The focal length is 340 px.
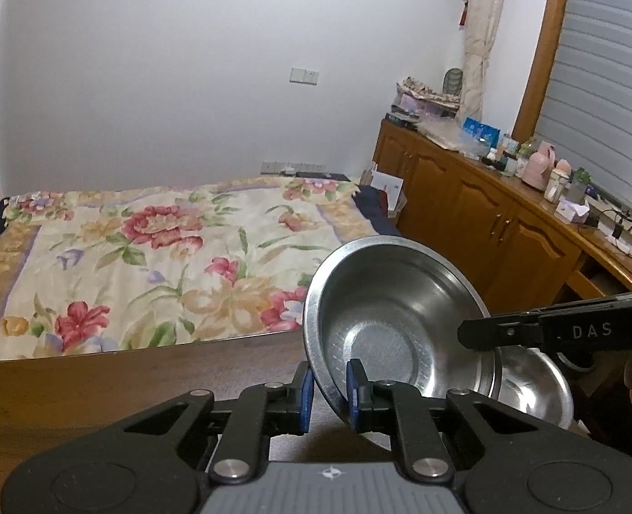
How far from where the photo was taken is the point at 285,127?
6.448ft

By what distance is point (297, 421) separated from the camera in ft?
0.314

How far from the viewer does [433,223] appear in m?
1.722

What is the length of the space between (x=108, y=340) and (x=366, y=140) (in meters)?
2.013

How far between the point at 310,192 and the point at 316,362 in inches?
47.25

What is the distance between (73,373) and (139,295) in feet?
1.643

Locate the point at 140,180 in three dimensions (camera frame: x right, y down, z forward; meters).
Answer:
(-1.058, -0.478, 1.807)

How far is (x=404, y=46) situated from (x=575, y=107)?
3.695ft

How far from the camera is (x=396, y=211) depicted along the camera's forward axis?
1.954 metres

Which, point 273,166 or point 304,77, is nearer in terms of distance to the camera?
point 304,77

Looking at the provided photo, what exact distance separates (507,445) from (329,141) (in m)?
2.198

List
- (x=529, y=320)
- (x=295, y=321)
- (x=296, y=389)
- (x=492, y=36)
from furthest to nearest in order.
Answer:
1. (x=492, y=36)
2. (x=295, y=321)
3. (x=529, y=320)
4. (x=296, y=389)

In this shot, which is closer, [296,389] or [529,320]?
[296,389]

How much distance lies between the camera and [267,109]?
6.107 ft

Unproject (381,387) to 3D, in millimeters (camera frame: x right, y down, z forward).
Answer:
(22, 44, 105)

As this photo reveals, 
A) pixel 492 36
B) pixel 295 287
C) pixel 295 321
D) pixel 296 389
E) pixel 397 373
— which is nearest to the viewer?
pixel 296 389

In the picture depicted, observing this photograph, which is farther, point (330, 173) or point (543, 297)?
point (330, 173)

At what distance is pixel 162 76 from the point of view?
1.529 metres

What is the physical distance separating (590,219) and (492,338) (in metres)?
1.477

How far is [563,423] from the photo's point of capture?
0.222 metres

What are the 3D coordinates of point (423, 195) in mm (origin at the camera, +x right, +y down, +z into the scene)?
(593, -353, 1791)

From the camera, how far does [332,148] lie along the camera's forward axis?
2141 millimetres

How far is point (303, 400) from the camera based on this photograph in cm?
10.5
